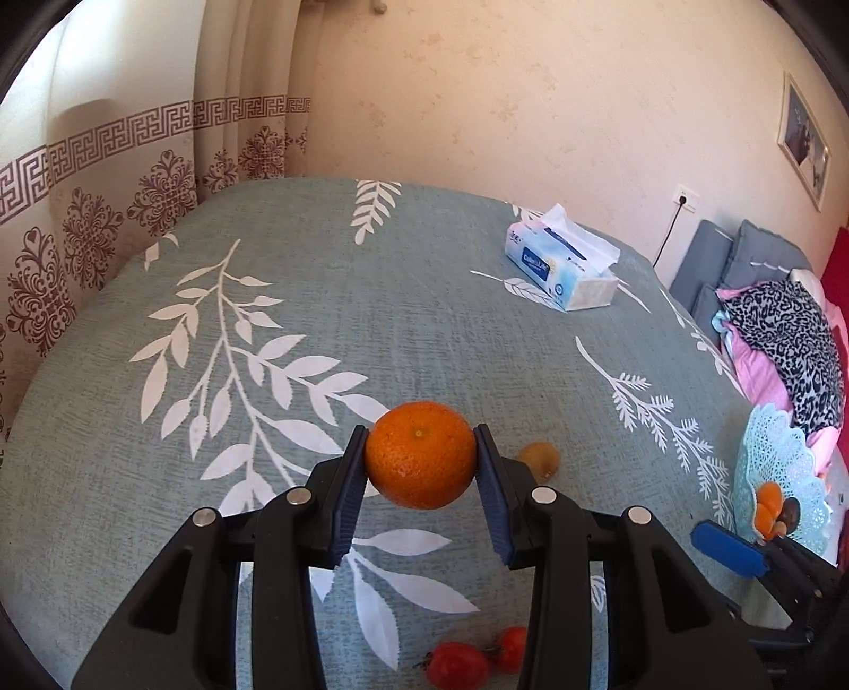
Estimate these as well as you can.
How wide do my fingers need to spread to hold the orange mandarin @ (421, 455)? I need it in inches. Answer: Best guess: 1.5 inches.
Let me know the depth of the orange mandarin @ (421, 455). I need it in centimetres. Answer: About 9.7 centimetres.
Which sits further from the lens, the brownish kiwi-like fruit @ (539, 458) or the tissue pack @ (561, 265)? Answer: The tissue pack is the more distant one.
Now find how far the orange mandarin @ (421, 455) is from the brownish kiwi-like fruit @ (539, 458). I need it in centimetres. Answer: Around 10.6 centimetres.
